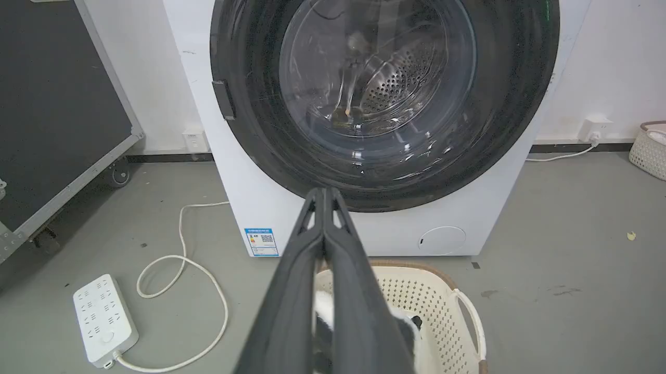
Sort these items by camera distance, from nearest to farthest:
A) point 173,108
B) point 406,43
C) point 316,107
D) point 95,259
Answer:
point 406,43, point 316,107, point 95,259, point 173,108

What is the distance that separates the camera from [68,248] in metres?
0.794

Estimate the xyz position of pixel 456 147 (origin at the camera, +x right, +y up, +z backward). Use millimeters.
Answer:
(210, 56, -426)

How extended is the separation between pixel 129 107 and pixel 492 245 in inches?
55.66

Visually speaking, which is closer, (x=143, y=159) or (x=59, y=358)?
(x=59, y=358)

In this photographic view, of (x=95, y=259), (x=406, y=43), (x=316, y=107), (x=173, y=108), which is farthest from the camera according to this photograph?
(x=173, y=108)

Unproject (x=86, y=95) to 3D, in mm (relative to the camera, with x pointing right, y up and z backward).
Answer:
(-840, 293, -833)

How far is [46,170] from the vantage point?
0.702m

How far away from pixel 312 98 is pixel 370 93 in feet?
0.337

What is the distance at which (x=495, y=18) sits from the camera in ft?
1.064

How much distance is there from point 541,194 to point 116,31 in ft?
5.278

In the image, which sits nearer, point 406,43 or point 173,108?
point 406,43

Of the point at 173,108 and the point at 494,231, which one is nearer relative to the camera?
the point at 494,231

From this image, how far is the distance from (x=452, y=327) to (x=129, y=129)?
130.2 cm

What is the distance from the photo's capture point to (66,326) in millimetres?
583

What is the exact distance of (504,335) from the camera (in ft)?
1.736

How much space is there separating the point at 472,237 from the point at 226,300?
0.622 meters

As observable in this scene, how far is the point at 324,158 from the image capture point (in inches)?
19.16

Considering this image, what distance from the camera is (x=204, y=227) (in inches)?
32.69

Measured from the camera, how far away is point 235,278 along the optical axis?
668mm

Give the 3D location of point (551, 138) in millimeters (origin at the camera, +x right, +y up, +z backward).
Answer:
(930, 180, -1041)

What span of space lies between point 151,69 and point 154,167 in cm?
45.0

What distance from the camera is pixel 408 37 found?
0.390m
